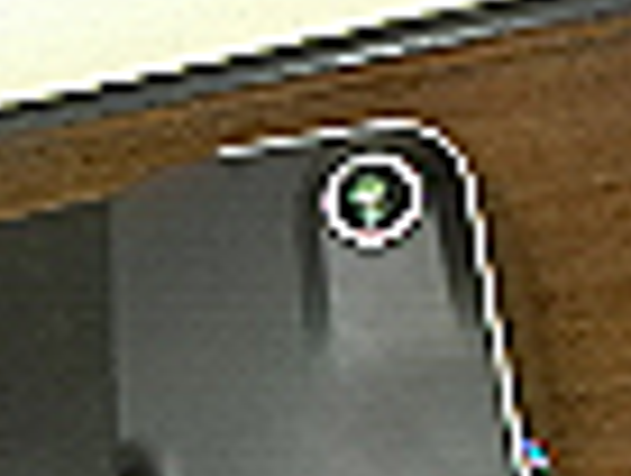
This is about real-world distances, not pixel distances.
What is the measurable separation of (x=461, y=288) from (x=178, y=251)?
0.569ft

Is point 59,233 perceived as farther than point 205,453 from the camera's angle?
Yes

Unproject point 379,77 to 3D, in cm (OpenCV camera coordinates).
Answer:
(5.3, -13.9, 74.3)

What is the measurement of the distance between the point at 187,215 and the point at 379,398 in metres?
0.167

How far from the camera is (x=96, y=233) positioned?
59.2cm

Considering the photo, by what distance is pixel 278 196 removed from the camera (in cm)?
51.3

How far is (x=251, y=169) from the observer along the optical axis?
52.3 cm

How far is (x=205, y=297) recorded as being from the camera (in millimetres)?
505

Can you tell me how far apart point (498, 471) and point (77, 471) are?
25.9 centimetres

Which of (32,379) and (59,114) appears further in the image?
(59,114)

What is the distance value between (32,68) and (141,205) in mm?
394

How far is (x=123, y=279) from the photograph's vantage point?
52.3 cm

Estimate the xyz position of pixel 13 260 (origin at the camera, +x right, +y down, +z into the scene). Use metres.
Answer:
(-0.230, 0.017, 0.605)

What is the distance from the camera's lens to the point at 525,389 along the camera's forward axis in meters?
0.472

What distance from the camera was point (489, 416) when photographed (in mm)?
457

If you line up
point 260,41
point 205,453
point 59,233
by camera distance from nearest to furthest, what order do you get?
point 205,453, point 59,233, point 260,41

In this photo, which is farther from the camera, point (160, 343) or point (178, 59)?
point (178, 59)

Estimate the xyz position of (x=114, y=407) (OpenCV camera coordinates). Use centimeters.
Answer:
(-13.2, 11.2, 52.6)

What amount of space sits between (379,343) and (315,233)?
0.076m

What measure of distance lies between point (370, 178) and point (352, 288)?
0.215 feet

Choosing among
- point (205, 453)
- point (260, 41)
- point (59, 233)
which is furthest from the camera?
point (260, 41)

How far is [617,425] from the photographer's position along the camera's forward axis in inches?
23.55

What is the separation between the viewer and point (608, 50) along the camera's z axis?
0.690 m
